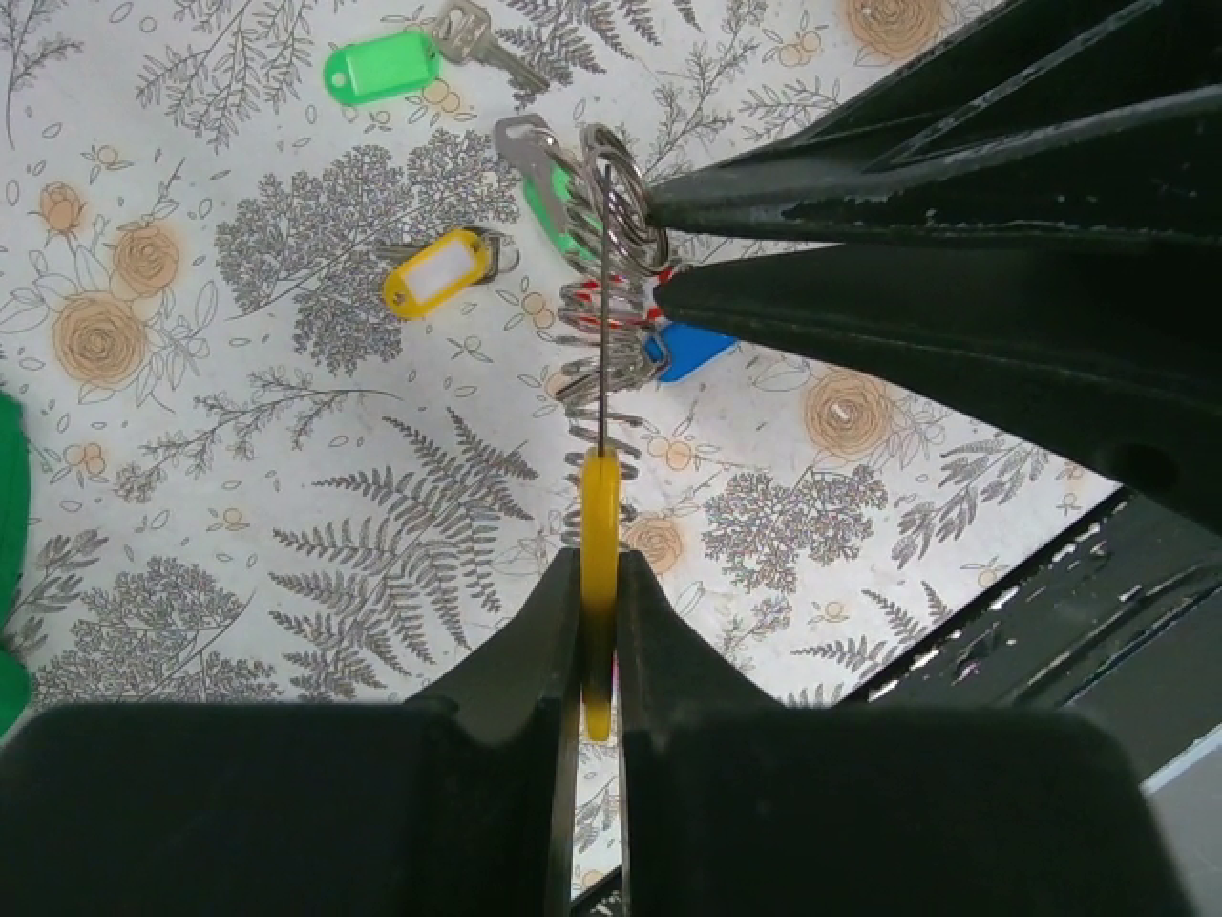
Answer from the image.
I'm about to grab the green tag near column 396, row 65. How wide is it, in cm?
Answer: 2.2 cm
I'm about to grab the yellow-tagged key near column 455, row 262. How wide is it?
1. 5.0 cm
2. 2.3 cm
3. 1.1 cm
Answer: 2.
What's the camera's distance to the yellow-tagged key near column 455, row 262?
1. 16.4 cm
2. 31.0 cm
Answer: 2.
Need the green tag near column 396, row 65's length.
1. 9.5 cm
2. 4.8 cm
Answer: 2.
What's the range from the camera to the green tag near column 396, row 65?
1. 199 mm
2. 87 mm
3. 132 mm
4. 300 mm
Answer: 4.
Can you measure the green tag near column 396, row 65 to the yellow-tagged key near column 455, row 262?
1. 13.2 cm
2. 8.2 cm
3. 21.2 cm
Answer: 2.
